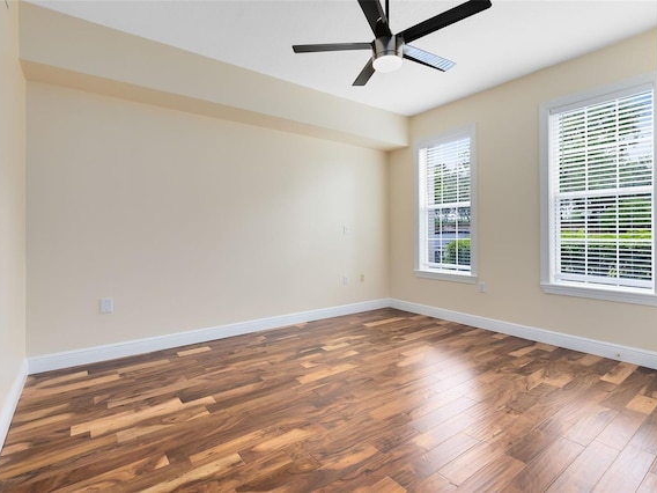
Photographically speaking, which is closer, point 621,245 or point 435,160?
point 621,245

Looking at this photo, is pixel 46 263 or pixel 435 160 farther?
pixel 435 160

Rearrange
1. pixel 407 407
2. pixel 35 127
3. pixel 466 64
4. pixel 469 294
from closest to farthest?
pixel 407 407 → pixel 35 127 → pixel 466 64 → pixel 469 294

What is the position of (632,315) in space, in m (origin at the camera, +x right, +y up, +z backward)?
(2.60, -0.59, -2.99)

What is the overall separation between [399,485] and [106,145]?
3425 mm

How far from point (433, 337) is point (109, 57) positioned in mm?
3962

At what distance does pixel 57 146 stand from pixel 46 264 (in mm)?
989

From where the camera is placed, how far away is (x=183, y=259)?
3.54 meters

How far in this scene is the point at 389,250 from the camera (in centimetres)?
533

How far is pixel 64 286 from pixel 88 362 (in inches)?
27.4

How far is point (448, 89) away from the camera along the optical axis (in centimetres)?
400

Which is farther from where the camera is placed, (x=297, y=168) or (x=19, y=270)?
(x=297, y=168)

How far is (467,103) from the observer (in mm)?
4220

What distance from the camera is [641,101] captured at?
2918 millimetres

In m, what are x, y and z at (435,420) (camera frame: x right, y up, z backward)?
(0.64, -1.04, -2.08)

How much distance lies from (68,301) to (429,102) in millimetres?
4421

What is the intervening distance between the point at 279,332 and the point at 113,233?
1.95 meters

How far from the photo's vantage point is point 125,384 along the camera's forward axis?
2614 millimetres

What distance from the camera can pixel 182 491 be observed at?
4.98 feet

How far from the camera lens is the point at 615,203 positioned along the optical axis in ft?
10.1

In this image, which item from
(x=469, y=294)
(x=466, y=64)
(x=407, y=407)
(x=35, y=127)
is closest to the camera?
(x=407, y=407)

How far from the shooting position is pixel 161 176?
3.40 m

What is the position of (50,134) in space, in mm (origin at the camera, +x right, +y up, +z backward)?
(-2309, 927, -2879)
